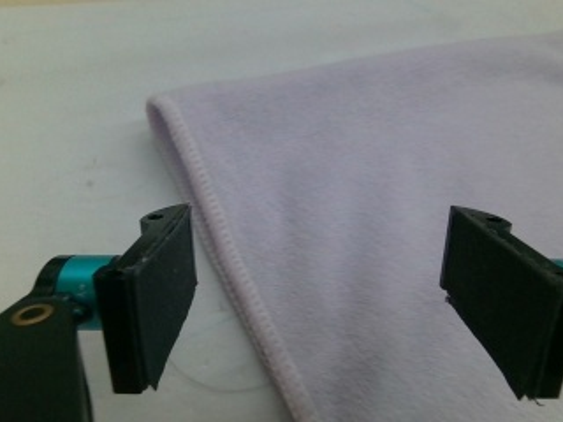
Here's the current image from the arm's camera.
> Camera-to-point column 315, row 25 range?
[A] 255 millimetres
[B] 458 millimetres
A
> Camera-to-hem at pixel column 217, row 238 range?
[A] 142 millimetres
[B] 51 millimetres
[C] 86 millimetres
A
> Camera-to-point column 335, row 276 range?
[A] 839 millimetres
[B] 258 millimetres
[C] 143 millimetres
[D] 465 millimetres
C
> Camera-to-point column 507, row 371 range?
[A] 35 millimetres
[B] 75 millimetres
B
